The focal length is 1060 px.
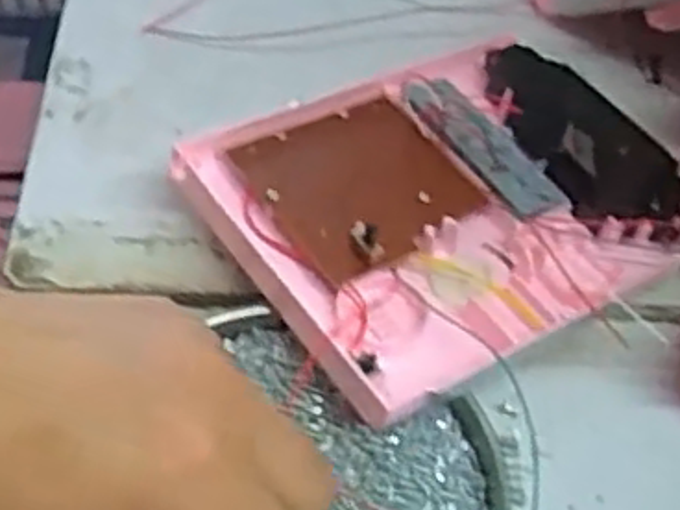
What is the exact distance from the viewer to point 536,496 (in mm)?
353

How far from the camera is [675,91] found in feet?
1.488

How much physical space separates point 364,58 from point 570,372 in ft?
0.545

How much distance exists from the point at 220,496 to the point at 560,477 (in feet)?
0.476

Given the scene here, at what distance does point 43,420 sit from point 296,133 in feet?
0.575

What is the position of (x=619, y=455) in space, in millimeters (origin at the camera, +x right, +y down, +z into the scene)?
(98, 70, 365)

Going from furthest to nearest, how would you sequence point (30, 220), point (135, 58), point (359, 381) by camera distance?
point (135, 58)
point (30, 220)
point (359, 381)

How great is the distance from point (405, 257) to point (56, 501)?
15.2cm

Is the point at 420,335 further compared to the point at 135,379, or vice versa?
the point at 420,335

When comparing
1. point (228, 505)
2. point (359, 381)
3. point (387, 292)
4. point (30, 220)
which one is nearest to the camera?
point (228, 505)

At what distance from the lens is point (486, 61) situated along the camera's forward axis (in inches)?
17.21

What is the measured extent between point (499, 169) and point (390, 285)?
0.067 m

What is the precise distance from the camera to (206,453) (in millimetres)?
258

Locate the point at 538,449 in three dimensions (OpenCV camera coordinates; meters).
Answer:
(0.069, 0.067, 0.362)

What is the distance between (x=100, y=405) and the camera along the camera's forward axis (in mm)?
262

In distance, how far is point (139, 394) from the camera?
265mm

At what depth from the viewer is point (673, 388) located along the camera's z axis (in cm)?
37.6

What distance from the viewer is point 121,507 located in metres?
0.255

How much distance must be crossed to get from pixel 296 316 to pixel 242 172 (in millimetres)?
72

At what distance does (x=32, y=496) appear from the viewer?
252mm

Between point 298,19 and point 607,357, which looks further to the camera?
point 298,19

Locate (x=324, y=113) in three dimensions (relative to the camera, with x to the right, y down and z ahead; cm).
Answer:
(-0.6, -5.3, 40.1)
